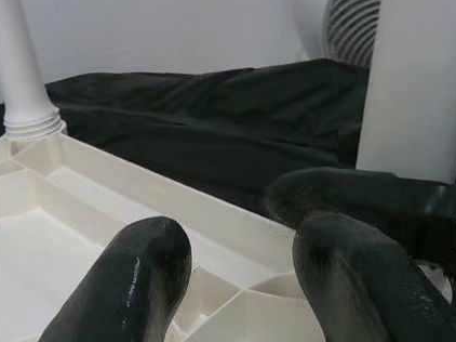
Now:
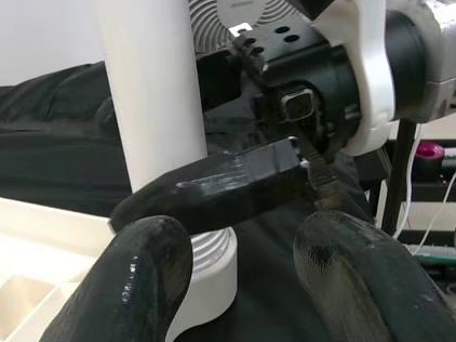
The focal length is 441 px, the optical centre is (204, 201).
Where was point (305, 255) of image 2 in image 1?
on the gripper
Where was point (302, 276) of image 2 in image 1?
on the gripper
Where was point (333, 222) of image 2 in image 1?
on the gripper
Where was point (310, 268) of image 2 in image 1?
on the gripper
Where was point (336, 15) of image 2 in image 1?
out of view
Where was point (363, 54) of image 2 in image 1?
out of view
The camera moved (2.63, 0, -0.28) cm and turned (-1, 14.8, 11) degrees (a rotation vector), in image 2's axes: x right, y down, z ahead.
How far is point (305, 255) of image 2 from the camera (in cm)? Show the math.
In image 1: it moves with the camera, so can't triangulate
Estimated depth ≈ 9.7 cm
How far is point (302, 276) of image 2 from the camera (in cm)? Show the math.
In image 1: it moves with the camera, so can't triangulate
Estimated depth ≈ 10.2 cm
